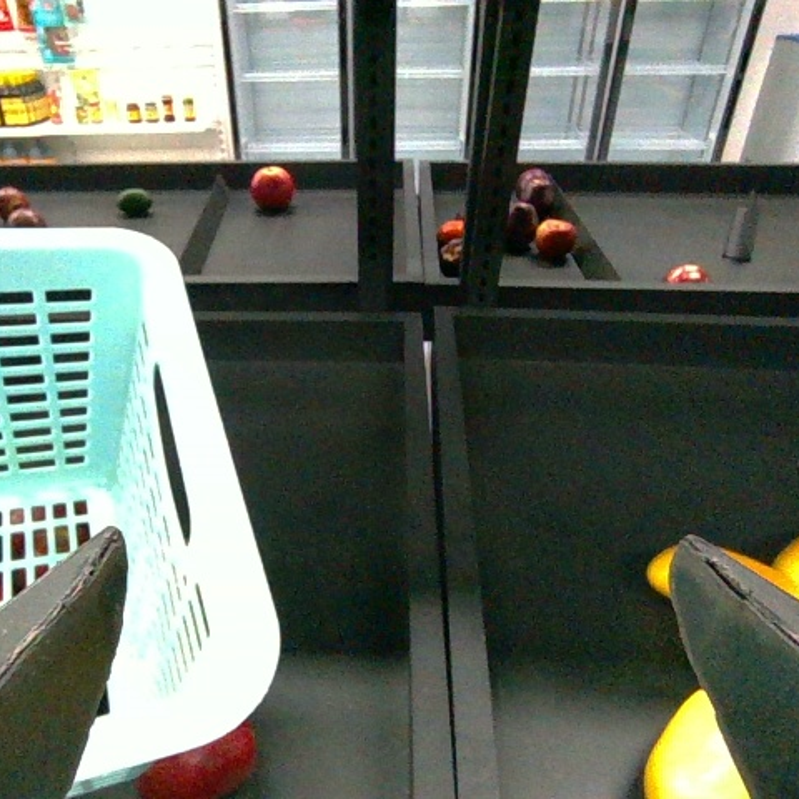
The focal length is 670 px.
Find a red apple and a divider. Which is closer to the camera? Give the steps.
Red apple: pixel (272, 187), depth: about 137.5 cm
Divider: pixel (430, 551), depth: about 55.2 cm
Depths: 55.2 < 137.5
Closer to the camera: divider
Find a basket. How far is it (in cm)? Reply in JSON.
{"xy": [12, 418], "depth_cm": 40.5}
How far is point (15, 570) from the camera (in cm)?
42.0
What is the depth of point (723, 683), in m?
0.089
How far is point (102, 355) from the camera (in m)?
0.389
